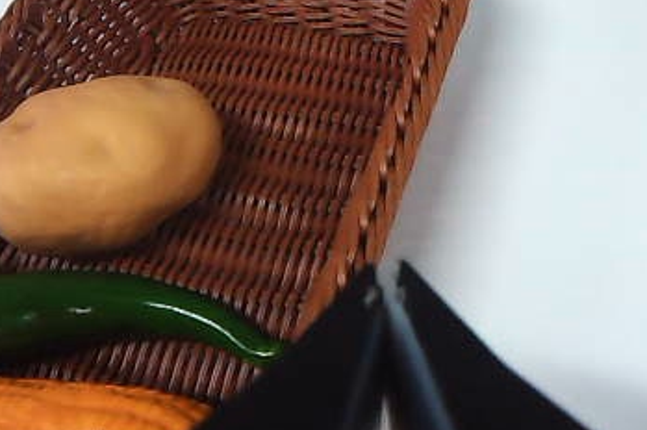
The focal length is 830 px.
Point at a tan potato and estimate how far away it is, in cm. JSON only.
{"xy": [106, 154], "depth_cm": 29.8}
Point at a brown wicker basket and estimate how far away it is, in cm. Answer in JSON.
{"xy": [312, 13], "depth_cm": 39.5}
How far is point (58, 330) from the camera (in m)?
0.291
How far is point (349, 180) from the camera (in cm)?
34.6
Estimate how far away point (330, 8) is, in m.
0.389
